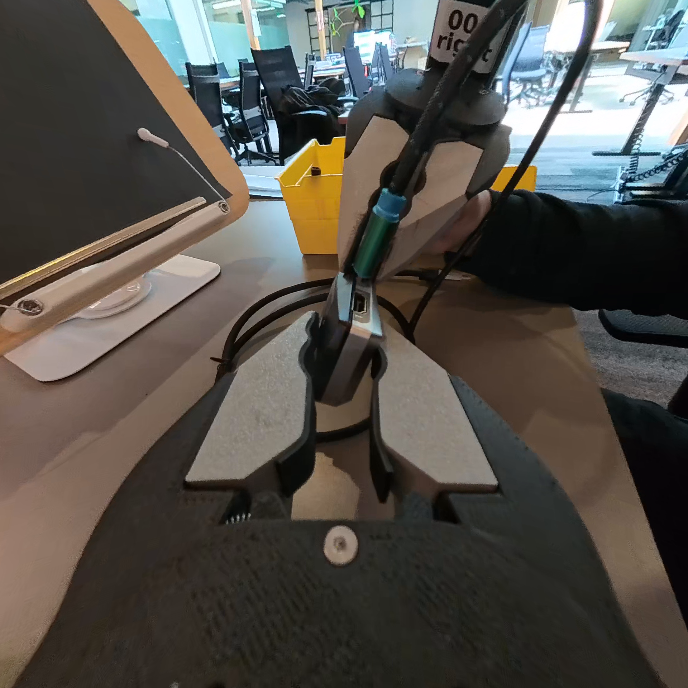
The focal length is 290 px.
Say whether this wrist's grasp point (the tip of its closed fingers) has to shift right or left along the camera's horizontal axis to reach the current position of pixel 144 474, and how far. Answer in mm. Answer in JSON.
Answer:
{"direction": "left", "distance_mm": 44}

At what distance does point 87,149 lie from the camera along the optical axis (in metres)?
0.245

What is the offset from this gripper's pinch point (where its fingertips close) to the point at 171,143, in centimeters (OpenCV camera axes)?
(-17.9, -19.3, 14.7)

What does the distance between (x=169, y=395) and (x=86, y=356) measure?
0.385 ft

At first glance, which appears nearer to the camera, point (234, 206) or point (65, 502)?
point (65, 502)

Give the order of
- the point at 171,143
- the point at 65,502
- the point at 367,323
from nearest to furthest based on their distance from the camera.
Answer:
the point at 367,323 → the point at 65,502 → the point at 171,143

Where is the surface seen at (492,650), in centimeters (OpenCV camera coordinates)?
(2.0, 4.2, 3.9)

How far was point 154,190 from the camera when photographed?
279mm

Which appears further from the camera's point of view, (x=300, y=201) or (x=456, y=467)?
(x=300, y=201)

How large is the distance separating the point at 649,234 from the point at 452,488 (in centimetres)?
34.3

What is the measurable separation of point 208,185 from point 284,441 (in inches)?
13.70

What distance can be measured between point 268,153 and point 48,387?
176.32 inches

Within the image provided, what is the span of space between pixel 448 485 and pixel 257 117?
4.384 meters

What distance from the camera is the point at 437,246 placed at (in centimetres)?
23.7

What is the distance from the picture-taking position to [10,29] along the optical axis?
22.3 centimetres

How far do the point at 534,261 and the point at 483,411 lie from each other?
259 mm

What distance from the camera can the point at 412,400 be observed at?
8.5 cm

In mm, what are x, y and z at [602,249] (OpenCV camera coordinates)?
(236, -86, 263)

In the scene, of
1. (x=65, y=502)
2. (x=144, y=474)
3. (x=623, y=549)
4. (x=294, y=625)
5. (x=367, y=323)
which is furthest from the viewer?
(x=65, y=502)

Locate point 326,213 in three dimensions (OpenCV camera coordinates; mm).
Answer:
(-21, -161, 356)

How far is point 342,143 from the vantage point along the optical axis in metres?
0.472

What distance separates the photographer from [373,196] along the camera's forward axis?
5.43 inches

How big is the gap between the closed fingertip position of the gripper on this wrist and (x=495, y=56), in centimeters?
17.6

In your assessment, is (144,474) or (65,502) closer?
(144,474)

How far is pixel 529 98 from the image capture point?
4.525 metres

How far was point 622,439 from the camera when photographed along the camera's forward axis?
33.9 centimetres

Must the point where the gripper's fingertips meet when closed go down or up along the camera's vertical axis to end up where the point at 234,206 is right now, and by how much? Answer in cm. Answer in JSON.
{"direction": "up", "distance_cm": 15.0}
